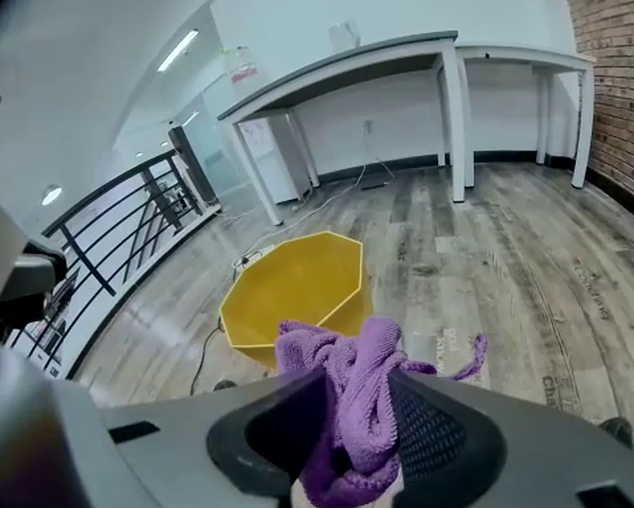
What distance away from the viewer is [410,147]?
1.369 m

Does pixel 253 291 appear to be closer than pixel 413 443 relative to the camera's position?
No

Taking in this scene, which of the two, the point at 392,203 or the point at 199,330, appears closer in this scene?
the point at 199,330

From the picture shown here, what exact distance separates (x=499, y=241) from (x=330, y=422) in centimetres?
77.5

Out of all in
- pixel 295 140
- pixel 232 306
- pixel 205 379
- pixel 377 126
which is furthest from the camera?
pixel 295 140

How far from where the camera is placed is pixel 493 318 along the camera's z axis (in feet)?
1.138

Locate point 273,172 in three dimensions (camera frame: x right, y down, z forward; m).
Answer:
(-0.368, -0.665, 1.622)

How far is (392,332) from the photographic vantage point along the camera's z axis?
11.5 cm

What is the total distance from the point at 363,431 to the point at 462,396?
0.061m

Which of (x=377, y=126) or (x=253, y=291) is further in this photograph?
(x=377, y=126)

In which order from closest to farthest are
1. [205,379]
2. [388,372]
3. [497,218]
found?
[388,372] → [205,379] → [497,218]

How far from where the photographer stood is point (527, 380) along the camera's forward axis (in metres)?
0.208

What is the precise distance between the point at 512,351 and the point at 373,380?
17.14 inches

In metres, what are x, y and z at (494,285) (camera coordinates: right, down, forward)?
(0.482, 0.077, 0.411)

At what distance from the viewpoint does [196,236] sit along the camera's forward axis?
2.209 metres

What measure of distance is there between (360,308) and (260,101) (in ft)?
3.701

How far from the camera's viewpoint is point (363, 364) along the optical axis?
0.333ft

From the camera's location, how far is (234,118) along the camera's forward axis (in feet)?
3.267

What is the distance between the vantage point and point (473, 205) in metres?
0.756

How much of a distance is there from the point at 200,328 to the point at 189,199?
2343 millimetres

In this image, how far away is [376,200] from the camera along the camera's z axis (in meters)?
1.142

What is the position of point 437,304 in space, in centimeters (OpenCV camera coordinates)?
(31.2, 13.1, 44.9)

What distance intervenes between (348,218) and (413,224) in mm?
362
